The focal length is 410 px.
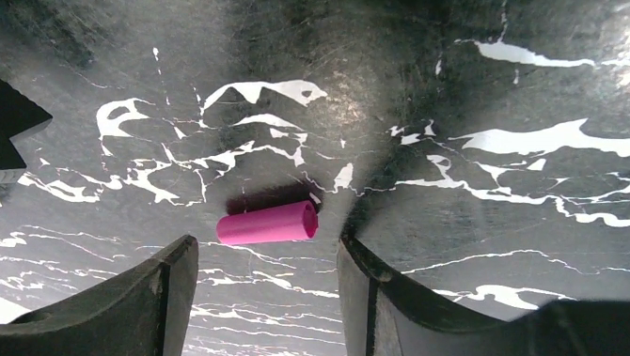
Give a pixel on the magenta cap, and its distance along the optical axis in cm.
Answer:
(268, 223), 13.4 cm

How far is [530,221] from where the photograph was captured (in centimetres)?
11.7

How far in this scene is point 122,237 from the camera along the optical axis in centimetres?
20.1

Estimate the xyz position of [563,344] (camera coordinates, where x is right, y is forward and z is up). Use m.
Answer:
(0.021, 0.035, -0.014)

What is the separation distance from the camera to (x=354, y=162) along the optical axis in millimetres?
112

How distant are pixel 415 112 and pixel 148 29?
2.45 inches

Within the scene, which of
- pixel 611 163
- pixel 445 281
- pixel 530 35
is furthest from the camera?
pixel 445 281

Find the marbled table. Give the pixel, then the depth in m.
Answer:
(499, 81), 0.082 m

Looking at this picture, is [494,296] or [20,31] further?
[494,296]

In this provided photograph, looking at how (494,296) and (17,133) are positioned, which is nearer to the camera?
(17,133)

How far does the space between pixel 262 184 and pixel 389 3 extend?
7.2 centimetres

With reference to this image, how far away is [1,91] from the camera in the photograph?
0.10 meters

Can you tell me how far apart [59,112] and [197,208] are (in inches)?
2.28

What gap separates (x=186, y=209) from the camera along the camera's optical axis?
159 millimetres

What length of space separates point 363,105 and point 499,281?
95 mm

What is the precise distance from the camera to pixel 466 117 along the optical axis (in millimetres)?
92

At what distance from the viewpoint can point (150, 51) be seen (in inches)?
3.72

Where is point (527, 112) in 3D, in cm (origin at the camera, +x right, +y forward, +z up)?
(4.4, 8.7, 1.3)

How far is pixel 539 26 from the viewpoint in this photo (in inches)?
2.84
